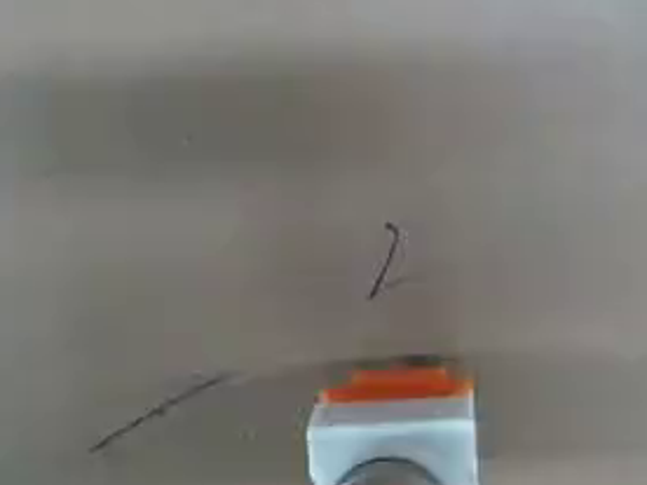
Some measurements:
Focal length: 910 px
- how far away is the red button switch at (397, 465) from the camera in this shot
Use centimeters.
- 19.2 cm
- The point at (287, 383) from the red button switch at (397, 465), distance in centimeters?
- 6.2 cm
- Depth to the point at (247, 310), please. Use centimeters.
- 24.5 cm
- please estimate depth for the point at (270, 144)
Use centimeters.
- 23.4 cm
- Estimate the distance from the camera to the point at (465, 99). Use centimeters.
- 22.4 cm
